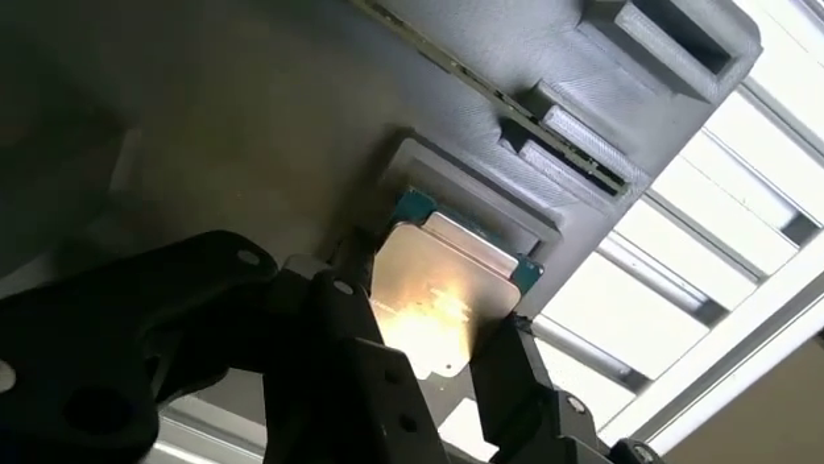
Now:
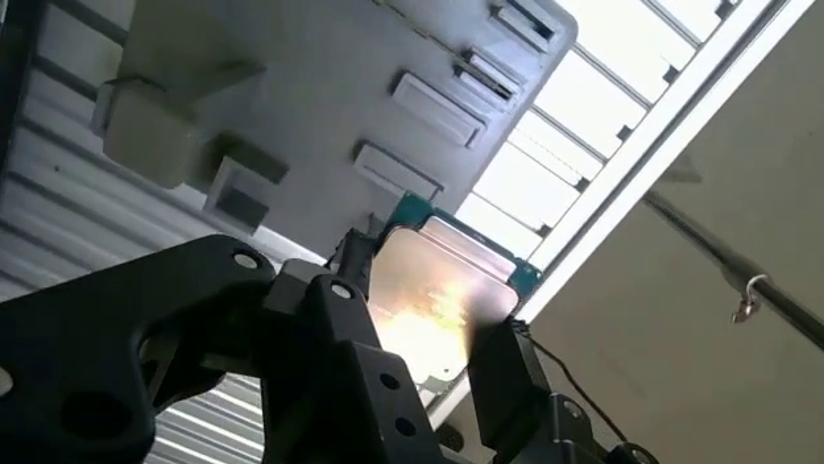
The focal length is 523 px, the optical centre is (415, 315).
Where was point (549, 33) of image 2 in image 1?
[714, 57]
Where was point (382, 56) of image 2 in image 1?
[359, 103]
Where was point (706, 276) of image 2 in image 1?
hidden
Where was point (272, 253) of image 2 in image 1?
[186, 421]
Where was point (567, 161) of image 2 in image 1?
[696, 280]
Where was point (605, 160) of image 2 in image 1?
[763, 276]
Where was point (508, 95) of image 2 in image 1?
[617, 187]
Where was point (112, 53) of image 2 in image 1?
out of view
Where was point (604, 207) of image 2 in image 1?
[750, 349]
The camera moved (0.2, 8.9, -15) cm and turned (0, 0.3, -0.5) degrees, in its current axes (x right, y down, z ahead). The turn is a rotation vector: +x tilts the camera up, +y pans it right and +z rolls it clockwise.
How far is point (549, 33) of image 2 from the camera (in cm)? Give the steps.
In image 1: (714, 57)
Lens distortion: small
With the camera's turn undone = (714, 57) rotated by (0, -0.3, 0.5) degrees = (713, 60)
Shift in x = 713 - 549 = 164 px
Pixels from centre = 713 - 415 = 298 px
Depth = (focal length · move right - pixels from centre · move ahead) / shift = (523 · 0.2 - 298 · (-15)) / 164 = (104.6 - (-4470)) / 164 = 4574.6 / 164 = 27.9 cm
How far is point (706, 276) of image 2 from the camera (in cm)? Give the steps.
In image 1: hidden, so can't triangulate
Estimated depth ≈ 130.9 cm
